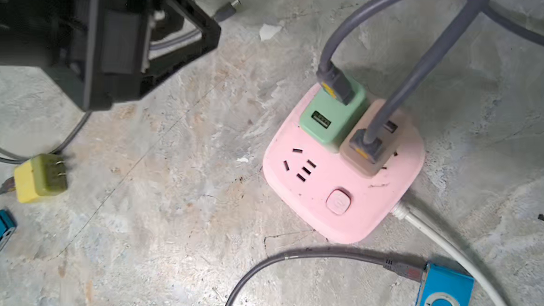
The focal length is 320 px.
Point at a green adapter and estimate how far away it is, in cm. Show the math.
Position in the image: (330, 114)
Opposite edges: (314, 96), (355, 124)
Span in pixels = sqrt((355 - 314)^2 + (124 - 96)^2) = 50 px
Real span: about 2.9 cm
Depth = focal length * real span / span in pixels = 320 * 2.9 / 50 = 18.6 cm
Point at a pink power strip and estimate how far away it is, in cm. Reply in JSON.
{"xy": [339, 182], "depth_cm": 23.0}
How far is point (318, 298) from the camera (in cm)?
25.7
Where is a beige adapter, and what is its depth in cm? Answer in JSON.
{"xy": [356, 155], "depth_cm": 18.3}
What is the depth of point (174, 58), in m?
0.192
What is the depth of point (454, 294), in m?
0.218
